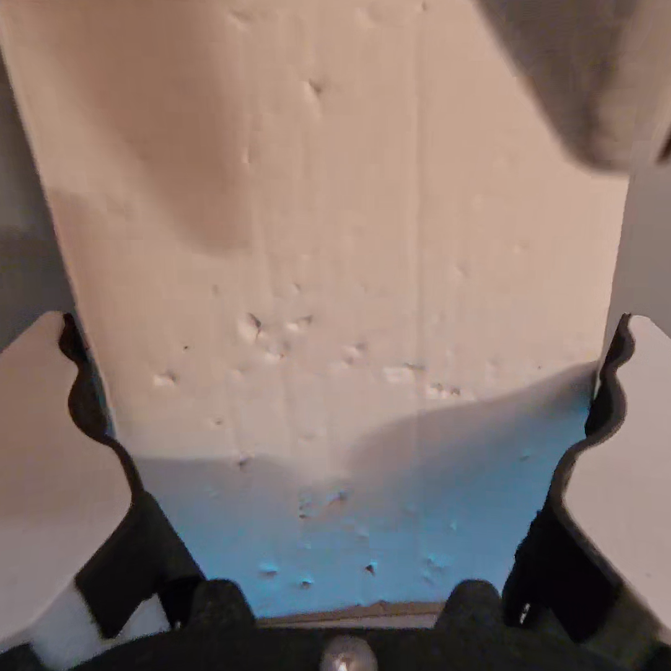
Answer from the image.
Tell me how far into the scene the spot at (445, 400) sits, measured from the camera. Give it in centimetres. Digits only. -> 10.5
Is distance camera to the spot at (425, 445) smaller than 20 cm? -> yes
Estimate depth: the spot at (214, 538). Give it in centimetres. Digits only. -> 12.4
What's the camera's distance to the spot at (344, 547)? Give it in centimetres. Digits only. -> 12.6
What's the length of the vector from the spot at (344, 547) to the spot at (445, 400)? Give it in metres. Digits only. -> 0.049
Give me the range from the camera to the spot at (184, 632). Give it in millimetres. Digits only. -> 54
